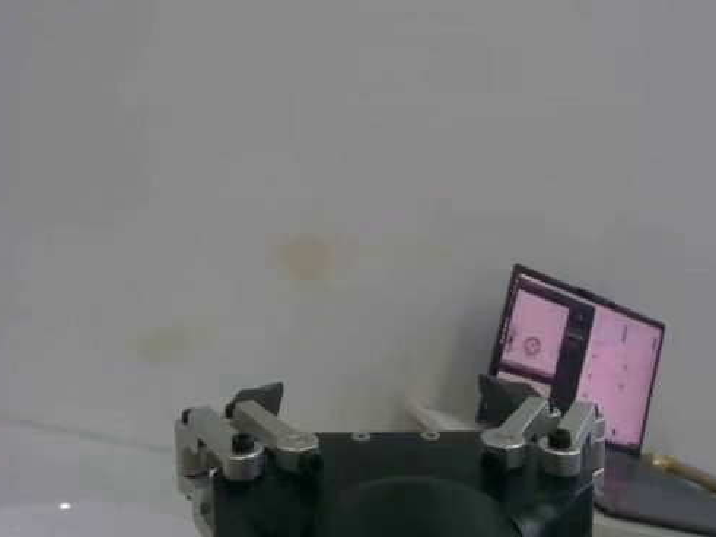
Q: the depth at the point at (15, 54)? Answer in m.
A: 0.627 metres
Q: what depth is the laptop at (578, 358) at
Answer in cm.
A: 79.2 centimetres
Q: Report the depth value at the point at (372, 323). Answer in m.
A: 0.782 metres
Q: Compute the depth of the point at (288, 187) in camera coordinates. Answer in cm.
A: 73.9 centimetres
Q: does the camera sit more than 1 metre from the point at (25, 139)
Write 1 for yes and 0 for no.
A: 0
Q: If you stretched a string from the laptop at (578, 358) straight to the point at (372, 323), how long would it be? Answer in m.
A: 0.347 metres
